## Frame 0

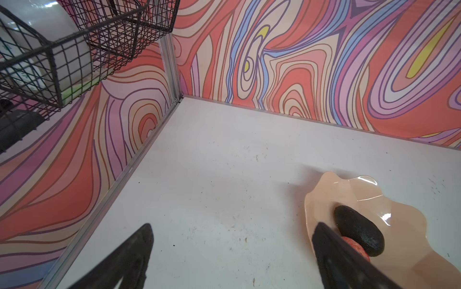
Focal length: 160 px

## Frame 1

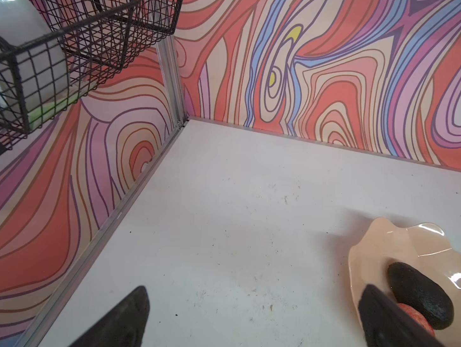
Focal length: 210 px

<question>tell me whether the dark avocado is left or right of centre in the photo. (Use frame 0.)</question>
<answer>Right.</answer>
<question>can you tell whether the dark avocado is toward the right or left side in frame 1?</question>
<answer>Right.</answer>
